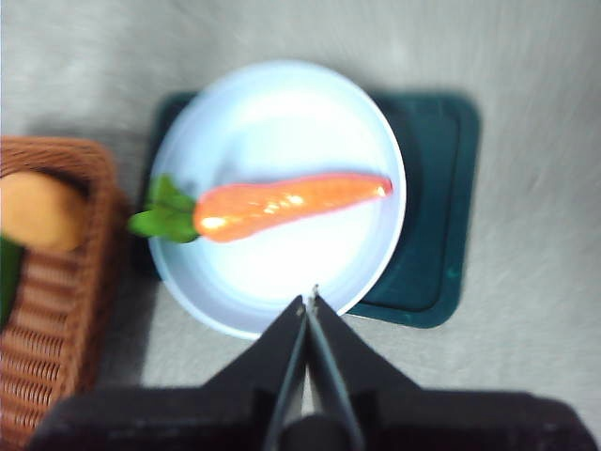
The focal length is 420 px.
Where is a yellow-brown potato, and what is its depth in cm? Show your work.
Pixel: (38, 211)
Opposite edges: (44, 174), (44, 252)
Size in the image = 252 - 174 = 78 px
Real size ≈ 6.1 cm
Depth = focal length · real size / size in the image = 420 · 6.1 / 78 = 32.8 cm
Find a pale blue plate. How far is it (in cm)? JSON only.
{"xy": [283, 104], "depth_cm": 32.0}
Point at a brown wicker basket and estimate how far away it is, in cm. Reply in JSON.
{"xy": [47, 311], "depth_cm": 37.0}
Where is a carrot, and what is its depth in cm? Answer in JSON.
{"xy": [283, 203], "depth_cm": 28.7}
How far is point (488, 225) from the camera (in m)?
0.28
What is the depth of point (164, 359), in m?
0.35
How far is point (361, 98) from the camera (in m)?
0.28
